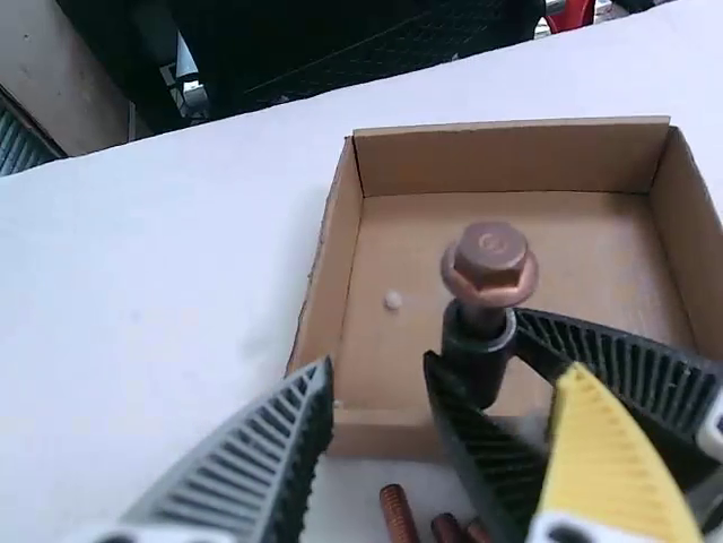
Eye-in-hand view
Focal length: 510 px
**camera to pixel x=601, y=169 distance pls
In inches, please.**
The depth of pixel x=601, y=169 is 10.7 in.

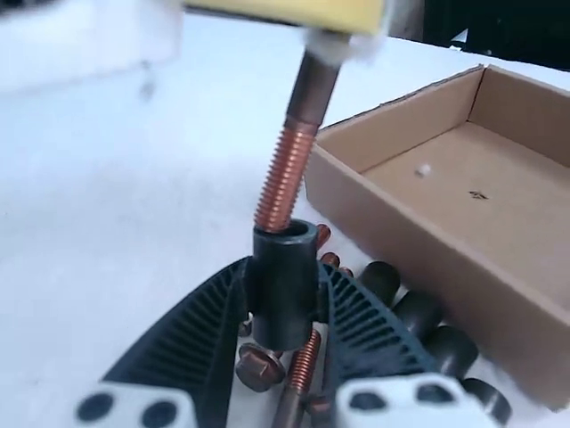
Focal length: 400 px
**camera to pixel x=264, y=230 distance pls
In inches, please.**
The depth of pixel x=264, y=230 is 4.4 in.

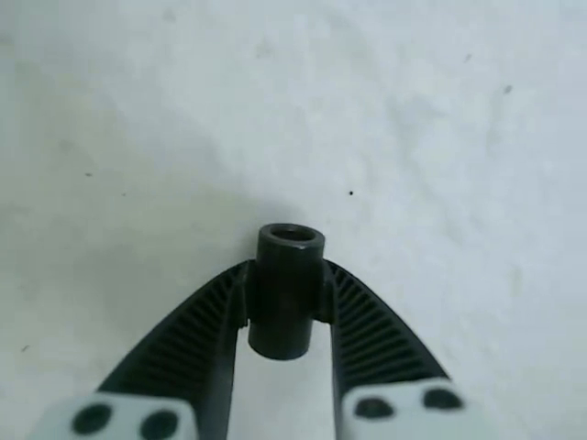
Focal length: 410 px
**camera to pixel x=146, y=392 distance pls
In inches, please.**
The depth of pixel x=146, y=392 is 3.2 in.

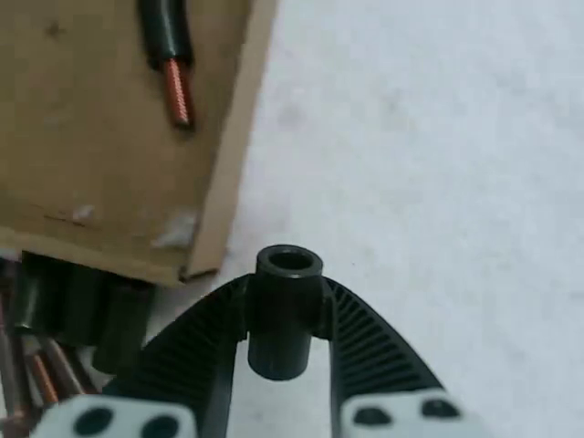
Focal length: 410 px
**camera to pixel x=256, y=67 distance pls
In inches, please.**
The depth of pixel x=256, y=67 is 5.8 in.

